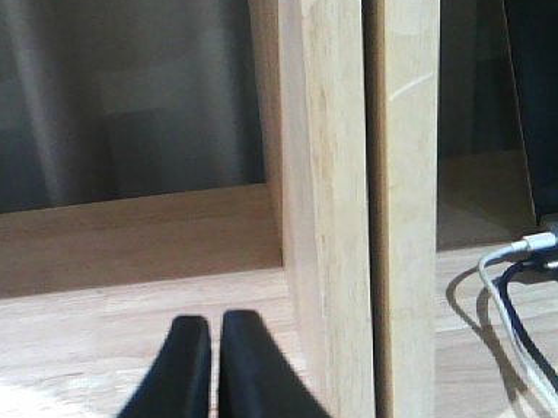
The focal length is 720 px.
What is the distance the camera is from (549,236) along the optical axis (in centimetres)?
44.2

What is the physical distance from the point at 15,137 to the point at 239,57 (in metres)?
0.208

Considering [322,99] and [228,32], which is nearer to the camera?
[322,99]

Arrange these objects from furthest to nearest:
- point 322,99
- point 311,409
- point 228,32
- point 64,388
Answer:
point 228,32, point 64,388, point 322,99, point 311,409

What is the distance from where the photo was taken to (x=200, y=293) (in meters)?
0.435

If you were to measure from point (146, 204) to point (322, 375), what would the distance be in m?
0.300

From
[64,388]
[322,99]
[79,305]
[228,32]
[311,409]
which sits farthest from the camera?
[228,32]

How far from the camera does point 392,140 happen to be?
0.772 feet

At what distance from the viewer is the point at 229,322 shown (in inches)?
4.41

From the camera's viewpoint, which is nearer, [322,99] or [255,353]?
[255,353]

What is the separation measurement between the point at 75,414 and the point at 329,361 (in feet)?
0.490

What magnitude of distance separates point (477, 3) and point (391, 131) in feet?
1.175

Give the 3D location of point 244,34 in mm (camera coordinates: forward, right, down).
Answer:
(594, -29, -145)

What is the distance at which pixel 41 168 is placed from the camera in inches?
24.52

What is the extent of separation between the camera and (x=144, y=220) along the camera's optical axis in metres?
0.530

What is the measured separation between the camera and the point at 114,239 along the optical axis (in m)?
0.506

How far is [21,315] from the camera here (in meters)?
0.427

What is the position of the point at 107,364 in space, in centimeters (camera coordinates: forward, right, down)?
(38.0, -9.1, 8.3)

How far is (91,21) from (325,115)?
0.410 meters

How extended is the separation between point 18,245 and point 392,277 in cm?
33.7

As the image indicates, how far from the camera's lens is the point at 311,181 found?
241mm

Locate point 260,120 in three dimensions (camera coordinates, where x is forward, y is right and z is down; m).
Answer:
(0.612, -0.016, -0.076)
